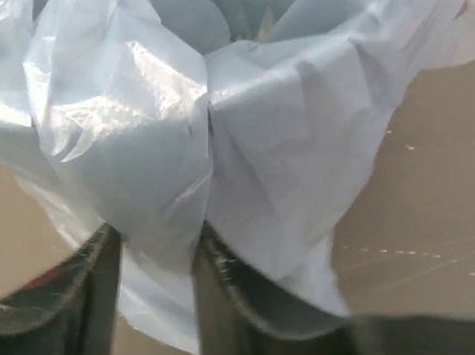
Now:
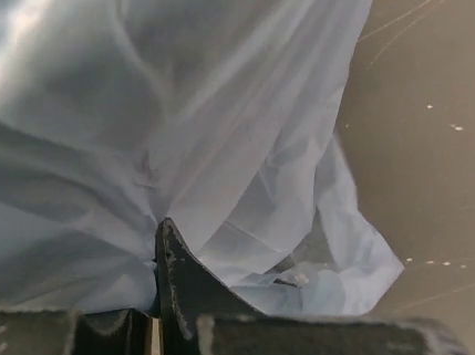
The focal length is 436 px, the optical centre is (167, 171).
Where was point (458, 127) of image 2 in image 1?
[411, 149]
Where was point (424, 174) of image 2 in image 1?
[389, 185]
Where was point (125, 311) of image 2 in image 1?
on the gripper
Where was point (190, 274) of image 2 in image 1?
on the gripper
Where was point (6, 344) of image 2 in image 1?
on the gripper
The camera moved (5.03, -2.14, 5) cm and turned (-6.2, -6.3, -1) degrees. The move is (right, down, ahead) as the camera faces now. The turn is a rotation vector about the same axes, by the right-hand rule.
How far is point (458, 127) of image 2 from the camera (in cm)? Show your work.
Match in image 1: (411, 149)
Lens distortion: too large to triangulate
Depth ~ 24.8 cm
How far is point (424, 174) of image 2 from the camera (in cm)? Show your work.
Match in image 1: (389, 185)
Lens distortion: small
With the camera's turn undone = (389, 185) rotated by (6.2, 6.3, 1) degrees = (454, 142)
Parallax in y = 142 - 174 = -32 px
Pixels from centre = 142 - 171 = -29 px
Depth = (focal length * move down - pixels from centre * move ahead) / parallax = (436 * (-2.14) - (-29) * 5) / (-32) = (-933.04 - (-145)) / (-32) = -788.04 / (-32) = 24.6 cm
